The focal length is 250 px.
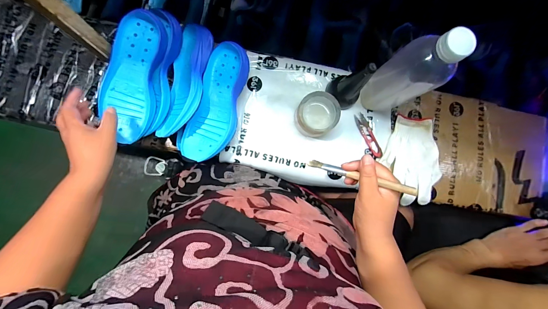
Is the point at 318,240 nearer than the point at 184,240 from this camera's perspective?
No

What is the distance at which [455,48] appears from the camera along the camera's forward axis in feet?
1.048

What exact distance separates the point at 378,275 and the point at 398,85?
12.03 inches

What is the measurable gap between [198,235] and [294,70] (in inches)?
16.24

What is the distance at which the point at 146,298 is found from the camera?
188 mm

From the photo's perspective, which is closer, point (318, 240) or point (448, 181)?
point (318, 240)

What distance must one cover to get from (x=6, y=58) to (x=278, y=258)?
66.6 cm

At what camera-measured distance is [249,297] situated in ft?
0.651

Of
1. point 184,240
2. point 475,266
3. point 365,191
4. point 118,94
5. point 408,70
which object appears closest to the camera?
point 184,240

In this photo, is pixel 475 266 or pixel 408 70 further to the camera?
pixel 475 266

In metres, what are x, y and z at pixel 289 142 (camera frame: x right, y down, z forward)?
(0.032, -0.025, 0.523)

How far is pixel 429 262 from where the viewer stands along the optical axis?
0.501m

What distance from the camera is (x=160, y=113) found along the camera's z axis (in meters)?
0.478

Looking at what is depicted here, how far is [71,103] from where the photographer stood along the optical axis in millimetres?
395

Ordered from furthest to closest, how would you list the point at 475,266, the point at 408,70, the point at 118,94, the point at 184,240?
the point at 475,266 > the point at 118,94 > the point at 408,70 > the point at 184,240

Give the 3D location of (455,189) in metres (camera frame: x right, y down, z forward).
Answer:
(0.404, 0.079, 0.557)

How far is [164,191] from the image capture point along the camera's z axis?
21.09 inches

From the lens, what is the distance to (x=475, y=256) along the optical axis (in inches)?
21.49

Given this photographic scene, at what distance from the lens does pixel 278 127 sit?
526mm

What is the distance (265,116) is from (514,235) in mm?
624

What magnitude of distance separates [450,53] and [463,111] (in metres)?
0.327

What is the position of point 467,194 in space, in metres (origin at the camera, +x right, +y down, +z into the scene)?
(0.432, 0.089, 0.559)

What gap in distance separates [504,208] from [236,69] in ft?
2.187
